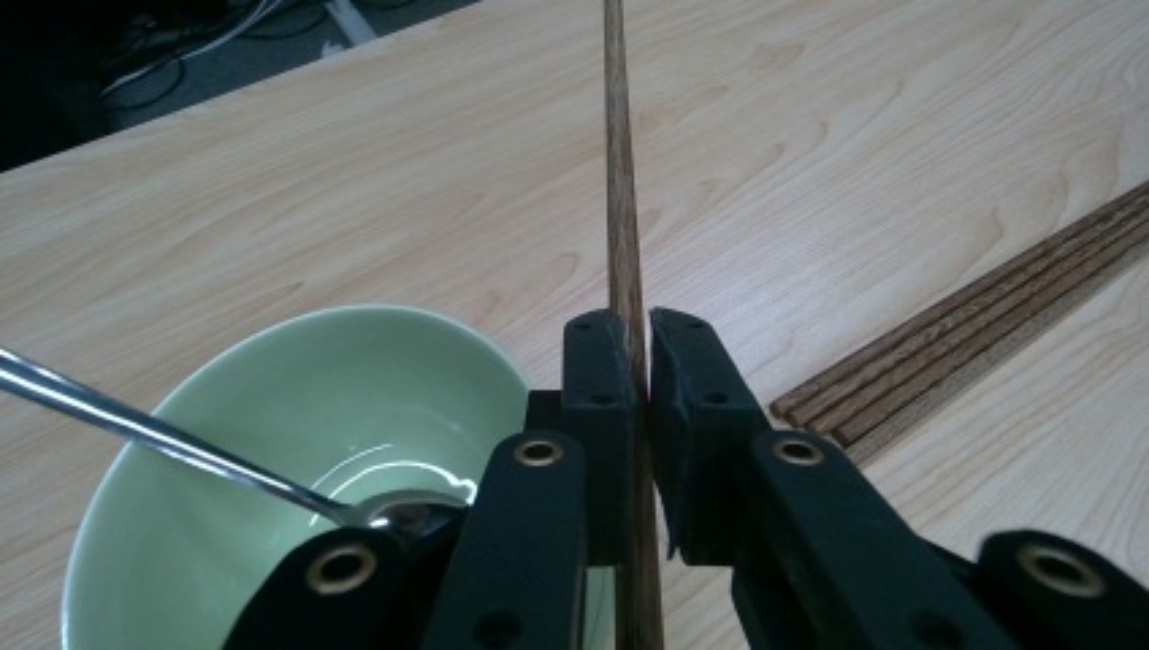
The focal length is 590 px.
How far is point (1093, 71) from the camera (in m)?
0.343
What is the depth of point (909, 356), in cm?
23.6
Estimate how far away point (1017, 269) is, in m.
0.259
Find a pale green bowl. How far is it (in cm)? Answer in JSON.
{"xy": [364, 399], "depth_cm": 19.9}
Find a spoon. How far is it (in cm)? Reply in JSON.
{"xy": [33, 383], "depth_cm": 14.7}
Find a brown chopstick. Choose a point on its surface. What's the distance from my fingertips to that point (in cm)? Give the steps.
Where the fingertips would meet: at (625, 364), depth ~ 11.4 cm
Brown chopstick: at (898, 377), depth ~ 23.0 cm
Ahead = object depth - fingertip depth = 23.0 - 11.4 = 11.6 cm
Right of the fingertips ~ 11.7 cm
Down from the fingertips ~ 1.3 cm
Total distance = sqrt(ahead**2 + right**2 + down**2) = sqrt(11.6**2 + 11.7**2 + 1.3**2) = 16.5 cm
